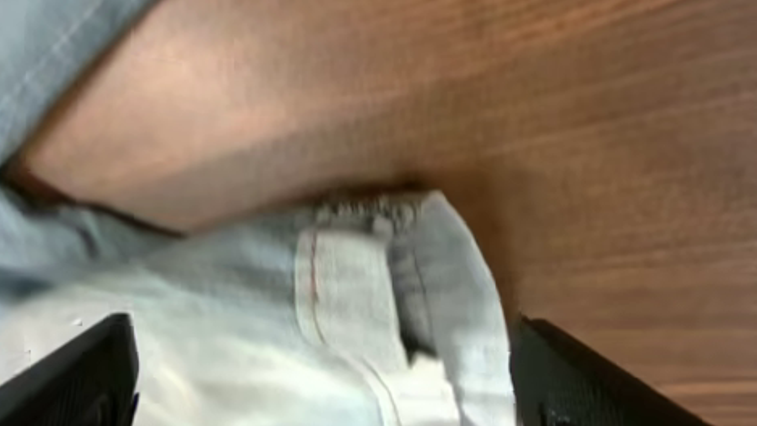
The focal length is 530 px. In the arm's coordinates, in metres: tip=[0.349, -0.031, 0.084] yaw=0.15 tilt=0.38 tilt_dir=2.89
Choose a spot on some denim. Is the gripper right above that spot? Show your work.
Denim: pixel (317, 312)
Going straight down, the gripper lands at: (433, 178)
Offset right in the picture: about -0.032 m
Offset up in the picture: about -0.043 m
Picture right, in the arm's axes = (cos(yaw), sin(yaw)) = (cos(0.15), sin(0.15)) = (0.989, 0.149)
Picture up, in the arm's axes = (-sin(yaw), cos(yaw)) = (-0.149, 0.989)
Move = offset right * picture right + offset up * picture up = -0.032 * (0.989, 0.149) + (-0.043) * (-0.149, 0.989) = (-0.025, -0.047) m
New position = tip + move = (0.349, -0.031) + (-0.025, -0.047) = (0.324, -0.078) m
Length of the move = sqrt((-0.025)^2 + (-0.047)^2) = 0.053 m
Lined up (within 0.02 m)? 0.053 >= 0.02, so no
